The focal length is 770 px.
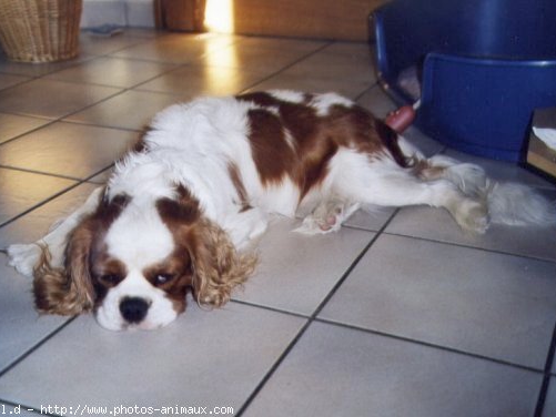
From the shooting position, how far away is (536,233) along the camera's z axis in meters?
2.27

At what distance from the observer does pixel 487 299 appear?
1.93 metres

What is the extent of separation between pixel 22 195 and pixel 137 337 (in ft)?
3.14

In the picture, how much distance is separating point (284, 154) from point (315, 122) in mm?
158

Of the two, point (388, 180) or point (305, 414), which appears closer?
point (305, 414)

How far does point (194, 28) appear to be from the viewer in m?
4.86

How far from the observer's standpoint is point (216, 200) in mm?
2095

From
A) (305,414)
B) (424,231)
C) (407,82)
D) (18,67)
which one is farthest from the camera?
(18,67)

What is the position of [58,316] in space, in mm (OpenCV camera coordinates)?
(-545, 268, 1914)

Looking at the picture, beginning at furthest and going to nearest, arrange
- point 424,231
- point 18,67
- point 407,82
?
point 18,67, point 407,82, point 424,231

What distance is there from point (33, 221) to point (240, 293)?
78cm

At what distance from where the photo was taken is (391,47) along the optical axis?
341 cm

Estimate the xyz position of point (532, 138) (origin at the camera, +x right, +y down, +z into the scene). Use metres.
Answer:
(0.79, -0.22, 2.41)

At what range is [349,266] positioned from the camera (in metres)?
2.12

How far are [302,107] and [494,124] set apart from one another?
0.74 metres

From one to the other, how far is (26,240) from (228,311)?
72cm

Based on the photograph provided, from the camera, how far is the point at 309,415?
1.54 m

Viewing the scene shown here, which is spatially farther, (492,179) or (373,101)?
(373,101)

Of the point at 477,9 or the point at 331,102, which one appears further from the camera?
the point at 477,9

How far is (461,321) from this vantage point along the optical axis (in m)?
1.84

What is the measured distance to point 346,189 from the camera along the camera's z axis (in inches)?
96.1

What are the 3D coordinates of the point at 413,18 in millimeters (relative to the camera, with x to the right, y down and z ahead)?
(591, -831, 3375)

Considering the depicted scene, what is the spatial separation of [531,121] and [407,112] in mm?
469
